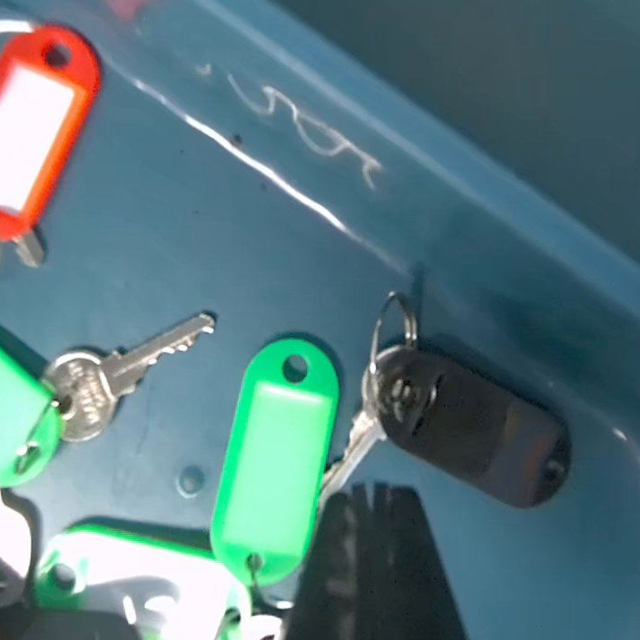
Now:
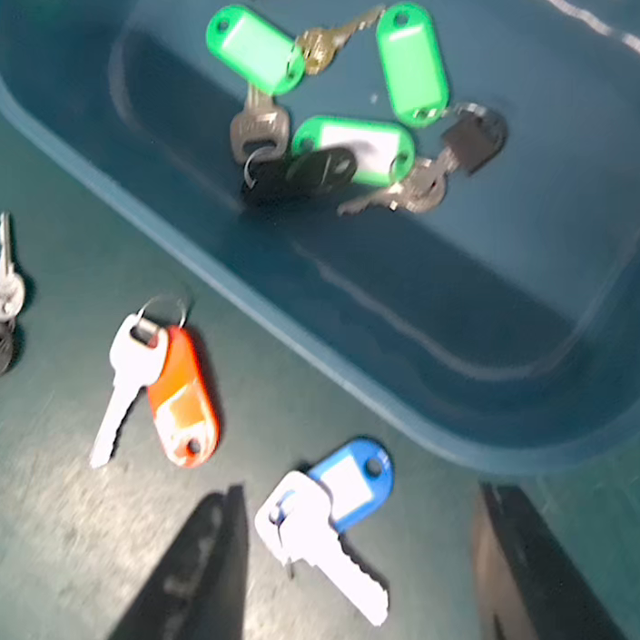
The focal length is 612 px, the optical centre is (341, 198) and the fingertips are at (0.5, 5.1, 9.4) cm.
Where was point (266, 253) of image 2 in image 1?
out of view
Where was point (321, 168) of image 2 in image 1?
out of view
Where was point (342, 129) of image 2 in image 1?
[129, 554]
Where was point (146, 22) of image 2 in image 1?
out of view
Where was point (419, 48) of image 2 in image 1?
[302, 431]
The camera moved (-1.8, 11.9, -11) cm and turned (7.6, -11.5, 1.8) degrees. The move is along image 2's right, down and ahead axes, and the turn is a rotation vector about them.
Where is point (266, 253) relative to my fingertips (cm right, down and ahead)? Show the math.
Same point in image 1: out of view, so can't triangulate
Depth by eye ≈ 23.1 cm
Right of the camera ≈ -2.9 cm
Down from the camera ≈ 1.9 cm
Offset = (right, down, depth) − fingertips = (-2.9, 1.9, 23.1) − (0.5, 5.1, 9.4) = (-3.4, -3.2, 13.7) cm
Between the fingers? no
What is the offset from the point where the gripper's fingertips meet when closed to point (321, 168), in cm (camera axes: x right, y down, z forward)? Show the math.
Same point in image 1: out of view, so can't triangulate
Depth by eye ≈ 23.4 cm
Right of the camera = (x − centre x) × depth ÷ focal length = (321 − 341) × 23.4 ÷ 612 = -0.8 cm
Down from the camera = (y − centre y) × depth ÷ focal length = (168 − 198) × 23.4 ÷ 612 = -1.1 cm
Offset = (right, down, depth) − fingertips = (-0.8, -1.1, 23.4) − (0.5, 5.1, 9.4) = (-1.3, -6.2, 14.0) cm
Between the fingers? no
